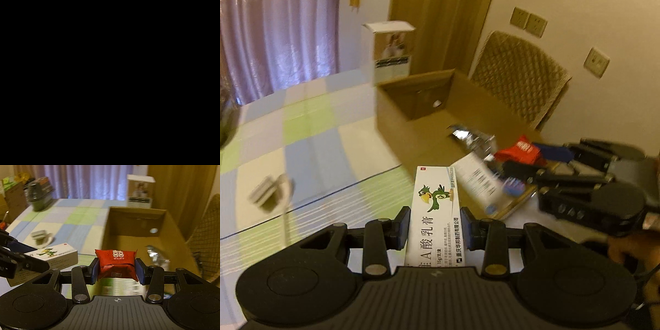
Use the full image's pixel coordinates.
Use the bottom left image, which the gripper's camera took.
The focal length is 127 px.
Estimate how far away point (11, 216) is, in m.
0.996
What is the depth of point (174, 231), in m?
0.356
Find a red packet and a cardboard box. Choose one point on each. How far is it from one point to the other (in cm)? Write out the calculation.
Red packet: pixel (116, 264), depth ≈ 13.3 cm
Cardboard box: pixel (135, 216), depth ≈ 45.6 cm
Offset in the image plane ≈ 11.1 cm
Depth offset = 45.6 - 13.3 = 32.3 cm
Total distance = sqrt(offset in the image plane^2 + depth offset^2) = sqrt(11.1^2 + 32.3^2) = 34.2 cm
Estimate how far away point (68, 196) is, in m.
1.609
